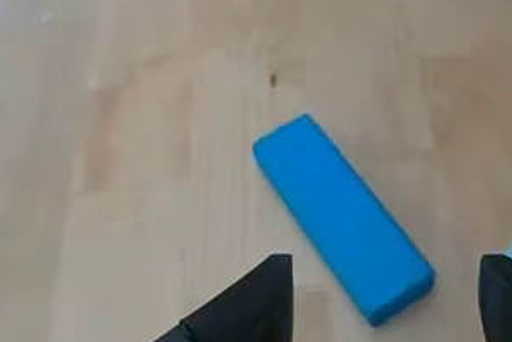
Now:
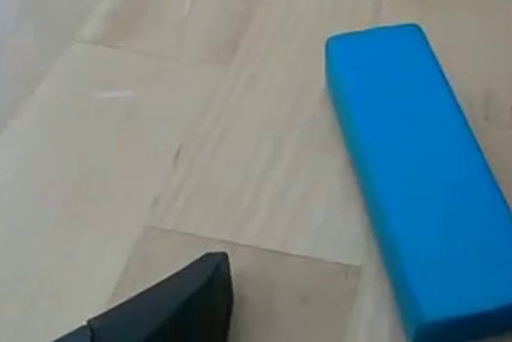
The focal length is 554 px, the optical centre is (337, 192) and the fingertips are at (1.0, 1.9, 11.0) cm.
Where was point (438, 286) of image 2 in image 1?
[371, 285]
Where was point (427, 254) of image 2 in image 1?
[360, 270]
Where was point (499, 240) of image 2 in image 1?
[396, 249]
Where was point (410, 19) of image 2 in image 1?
[301, 107]
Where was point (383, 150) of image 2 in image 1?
[314, 213]
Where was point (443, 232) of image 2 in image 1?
[364, 253]
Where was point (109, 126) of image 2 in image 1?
[127, 251]
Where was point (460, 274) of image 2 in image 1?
[381, 276]
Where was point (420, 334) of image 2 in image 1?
[372, 315]
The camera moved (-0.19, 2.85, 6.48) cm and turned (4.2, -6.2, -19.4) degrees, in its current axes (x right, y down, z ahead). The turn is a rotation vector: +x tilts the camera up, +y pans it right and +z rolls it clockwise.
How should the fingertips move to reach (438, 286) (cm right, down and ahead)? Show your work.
Match in image 1: (371, 285)
Lens distortion: small
With the camera's turn undone = (371, 285) rotated by (-4.2, 6.2, 19.4) degrees = (391, 344)
Parallax in y = 344 - 286 = 58 px
Pixels from centre = 344 - 192 = 152 px
Depth = (focal length * move down - pixels from centre * move ahead) / parallax = (554 * 2.85 - 152 * 6.48) / 58 = (1578.9 - 984.96) / 58 = 593.94 / 58 = 10.2 cm
Right of the camera = (x - centre x) * depth / focal length = (438 - 337) * 10.2 / 554 = 1.9 cm
Down from the camera = (y - centre y) * depth / focal length = (286 - 192) * 10.2 / 554 = 1.7 cm
Offset = (right, down, depth) - fingertips = (1.9, 1.7, 10.2) - (1.0, 1.9, 11.0) = (0.9, -0.2, -0.8) cm
Between the fingers? yes
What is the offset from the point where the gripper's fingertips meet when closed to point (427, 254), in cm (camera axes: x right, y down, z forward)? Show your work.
Match in image 1: (360, 270)
Lens distortion: small
With the camera's turn undone = (360, 270) rotated by (-4.2, 6.2, 19.4) degrees = (385, 325)
Parallax in y = 325 - 254 = 71 px
Pixels from centre = 325 - 192 = 133 px
Depth = (focal length * move down - pixels from centre * move ahead) / parallax = (554 * 2.85 - 133 * 6.48) / 71 = (1578.9 - 861.84) / 71 = 717.06 / 71 = 10.1 cm
Right of the camera = (x - centre x) * depth / focal length = (427 - 337) * 10.1 / 554 = 1.6 cm
Down from the camera = (y - centre y) * depth / focal length = (254 - 192) * 10.1 / 554 = 1.1 cm
Offset = (right, down, depth) - fingertips = (1.6, 1.1, 10.1) - (1.0, 1.9, 11.0) = (0.6, -0.8, -0.9) cm
Between the fingers? maybe
